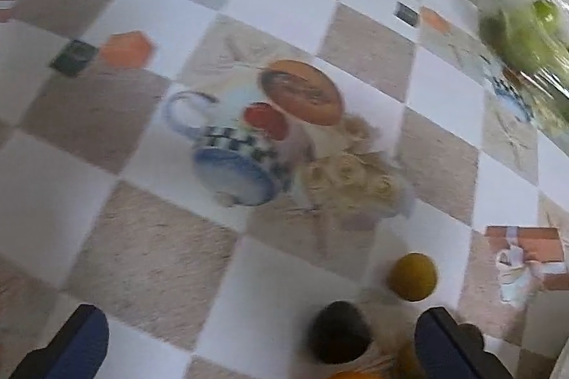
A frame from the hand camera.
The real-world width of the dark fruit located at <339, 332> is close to 29 millimetres.
